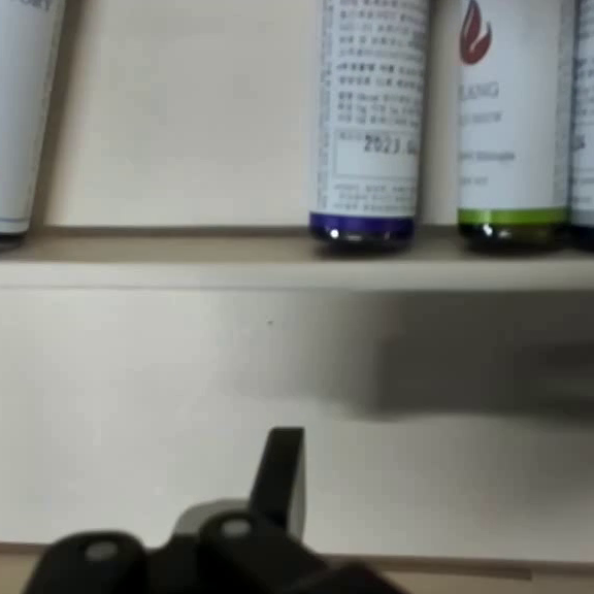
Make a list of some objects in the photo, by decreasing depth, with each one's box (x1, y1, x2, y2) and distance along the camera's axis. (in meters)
- white labeled bottle: [309, 0, 430, 246], 0.156 m
- white labeled bottle: [458, 0, 578, 250], 0.148 m

